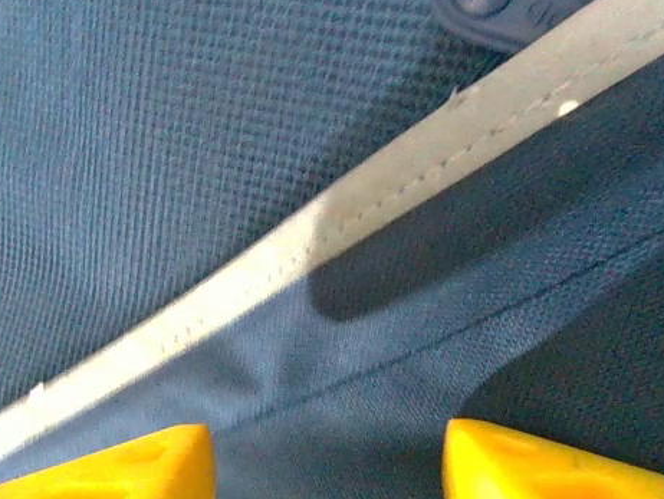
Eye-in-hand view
Pixel (337,376) has a depth from the camera of 10 cm.
Depth comparison of pixel (658,299) and pixel (332,377): the farther is pixel (332,377).
Between pixel (654,101) and pixel (332,377), the distance is 7 cm.
